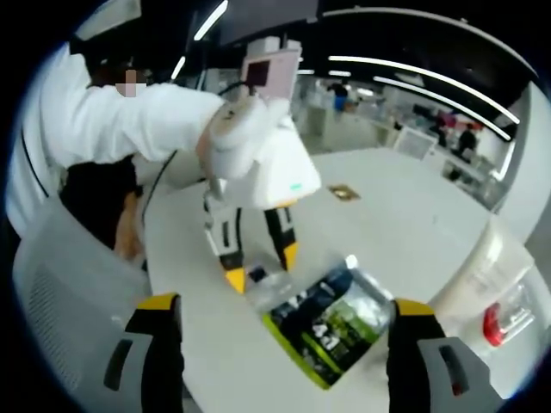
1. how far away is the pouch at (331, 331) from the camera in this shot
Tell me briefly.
Close to 176 mm.
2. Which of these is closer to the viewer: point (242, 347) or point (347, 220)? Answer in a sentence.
That's point (242, 347).
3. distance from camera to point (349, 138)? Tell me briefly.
About 2477 mm.
